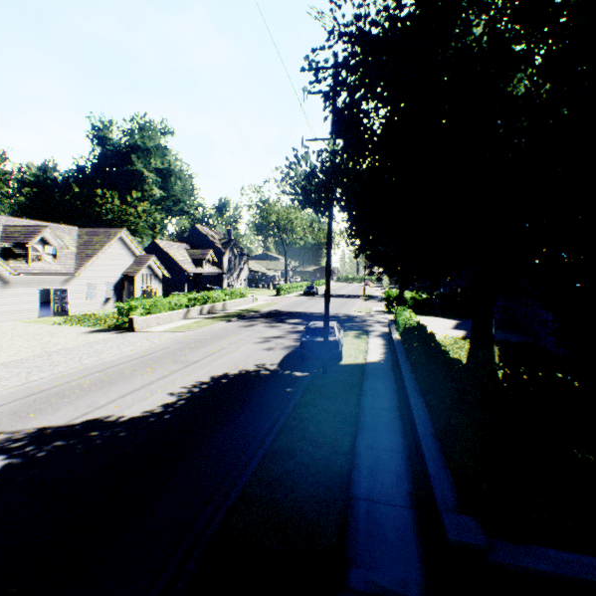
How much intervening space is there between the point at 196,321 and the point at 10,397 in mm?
14314

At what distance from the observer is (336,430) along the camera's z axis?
8186 millimetres

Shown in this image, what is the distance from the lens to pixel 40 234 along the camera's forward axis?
24.0 meters

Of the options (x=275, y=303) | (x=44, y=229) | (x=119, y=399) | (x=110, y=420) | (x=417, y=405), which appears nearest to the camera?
(x=417, y=405)

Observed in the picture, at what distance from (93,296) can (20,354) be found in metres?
27.5

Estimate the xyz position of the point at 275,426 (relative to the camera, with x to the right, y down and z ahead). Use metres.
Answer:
(-0.58, 3.34, 8.33)

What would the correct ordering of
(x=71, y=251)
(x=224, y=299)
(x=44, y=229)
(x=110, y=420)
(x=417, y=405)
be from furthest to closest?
(x=224, y=299) → (x=71, y=251) → (x=44, y=229) → (x=110, y=420) → (x=417, y=405)

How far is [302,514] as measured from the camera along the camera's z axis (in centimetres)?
534

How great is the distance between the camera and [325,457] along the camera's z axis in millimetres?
6997

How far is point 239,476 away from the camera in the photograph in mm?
6500

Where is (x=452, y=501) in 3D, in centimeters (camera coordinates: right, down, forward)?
(227, 299, 464)

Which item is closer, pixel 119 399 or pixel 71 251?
pixel 119 399

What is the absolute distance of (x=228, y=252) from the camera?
5458 cm

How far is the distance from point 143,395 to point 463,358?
1414 cm

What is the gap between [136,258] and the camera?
34.0 metres

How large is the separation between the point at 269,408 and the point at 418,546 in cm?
560

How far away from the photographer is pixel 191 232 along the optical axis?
5423 centimetres

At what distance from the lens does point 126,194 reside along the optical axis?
72.5 metres

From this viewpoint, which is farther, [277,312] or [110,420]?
[277,312]

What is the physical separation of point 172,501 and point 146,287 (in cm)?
3538

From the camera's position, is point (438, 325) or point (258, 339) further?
point (438, 325)

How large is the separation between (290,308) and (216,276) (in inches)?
908

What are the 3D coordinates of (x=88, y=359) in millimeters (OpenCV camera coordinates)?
(-9039, 2665, 14012)
